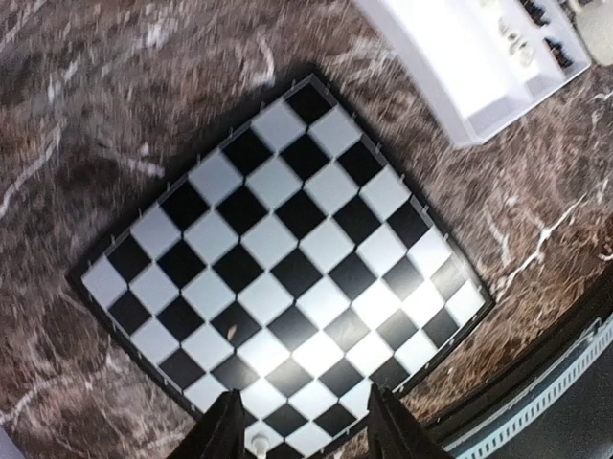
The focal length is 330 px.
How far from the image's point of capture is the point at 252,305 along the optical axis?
24.8 centimetres

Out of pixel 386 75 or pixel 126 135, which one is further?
pixel 386 75

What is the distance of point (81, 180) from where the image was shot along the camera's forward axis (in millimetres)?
245

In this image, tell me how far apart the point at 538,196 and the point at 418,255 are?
0.584ft

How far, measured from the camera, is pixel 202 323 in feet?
0.80

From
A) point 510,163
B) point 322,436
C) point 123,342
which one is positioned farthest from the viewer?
point 510,163

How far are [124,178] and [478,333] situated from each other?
0.37 metres

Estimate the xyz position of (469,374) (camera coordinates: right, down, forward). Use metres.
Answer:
(0.181, 0.152, 0.292)

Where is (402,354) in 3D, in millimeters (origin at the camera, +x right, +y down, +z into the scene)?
(91, 108, 264)

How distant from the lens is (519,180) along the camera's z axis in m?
0.29

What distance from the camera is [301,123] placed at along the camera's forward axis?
0.811ft

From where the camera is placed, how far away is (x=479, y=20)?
277 mm

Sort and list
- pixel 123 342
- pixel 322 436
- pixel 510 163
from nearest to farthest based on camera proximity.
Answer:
pixel 123 342
pixel 322 436
pixel 510 163

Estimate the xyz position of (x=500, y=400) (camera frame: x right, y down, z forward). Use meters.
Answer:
(0.236, 0.198, 0.299)

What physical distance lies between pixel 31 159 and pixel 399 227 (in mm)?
345

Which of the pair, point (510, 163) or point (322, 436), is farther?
point (510, 163)

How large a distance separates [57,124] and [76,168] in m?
0.05

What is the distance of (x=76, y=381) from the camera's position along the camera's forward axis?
0.817 feet

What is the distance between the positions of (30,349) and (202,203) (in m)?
0.25

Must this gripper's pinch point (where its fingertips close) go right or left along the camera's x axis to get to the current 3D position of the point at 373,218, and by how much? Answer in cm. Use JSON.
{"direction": "right", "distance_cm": 5.7}

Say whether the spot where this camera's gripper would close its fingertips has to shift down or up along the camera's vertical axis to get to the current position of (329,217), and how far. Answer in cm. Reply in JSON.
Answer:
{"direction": "up", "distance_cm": 6.4}

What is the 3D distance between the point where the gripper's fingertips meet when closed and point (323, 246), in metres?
0.17

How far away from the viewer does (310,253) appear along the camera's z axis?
0.25 metres

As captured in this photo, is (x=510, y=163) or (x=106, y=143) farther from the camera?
(x=510, y=163)

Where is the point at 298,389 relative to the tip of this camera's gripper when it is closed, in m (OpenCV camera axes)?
(-0.002, 0.080, 0.163)

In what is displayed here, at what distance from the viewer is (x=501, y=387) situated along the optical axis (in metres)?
0.30

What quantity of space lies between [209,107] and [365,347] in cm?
23.9
